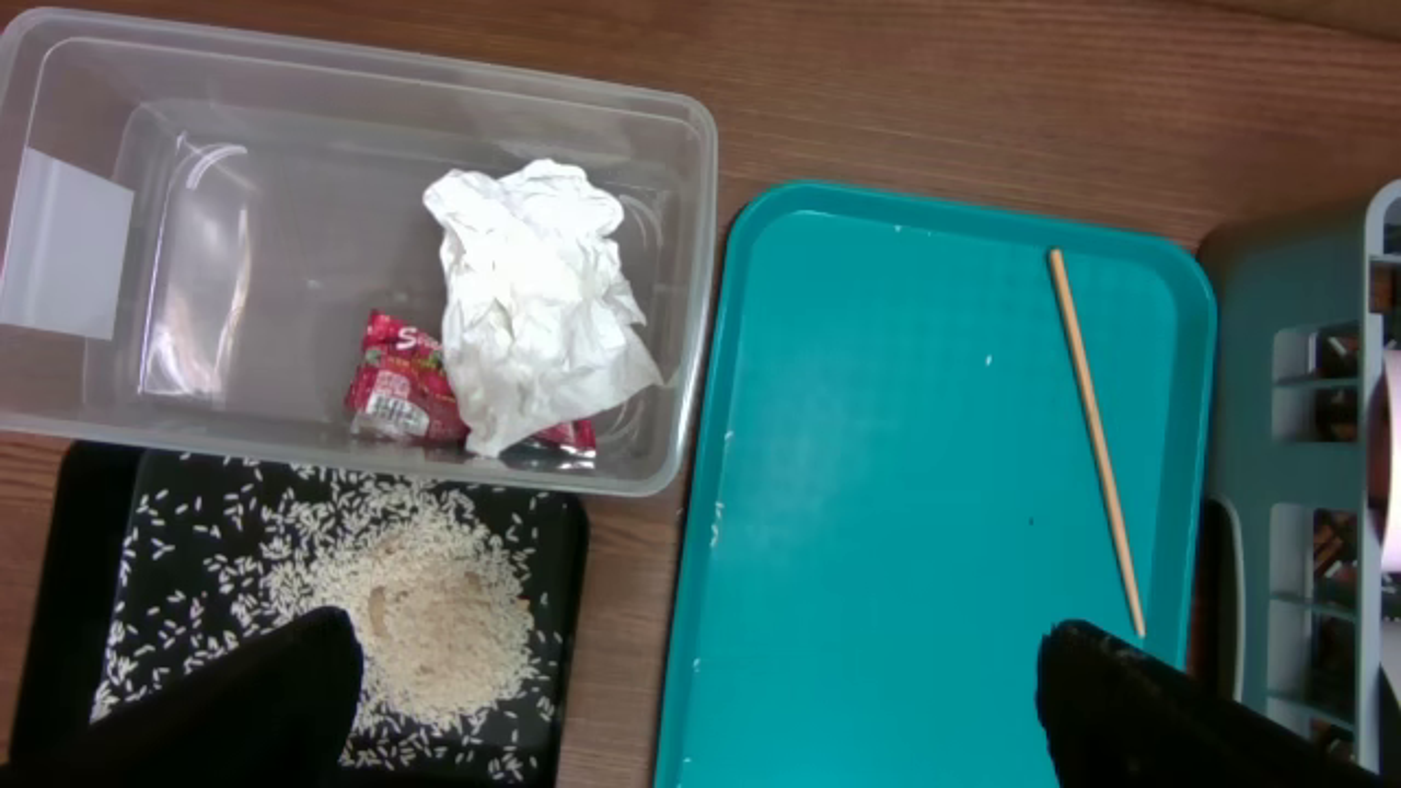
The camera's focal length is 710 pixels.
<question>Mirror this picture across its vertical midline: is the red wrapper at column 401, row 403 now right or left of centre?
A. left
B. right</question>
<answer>B. right</answer>
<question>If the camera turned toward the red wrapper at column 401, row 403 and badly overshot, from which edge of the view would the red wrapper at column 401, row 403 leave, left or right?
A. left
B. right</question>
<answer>B. right</answer>
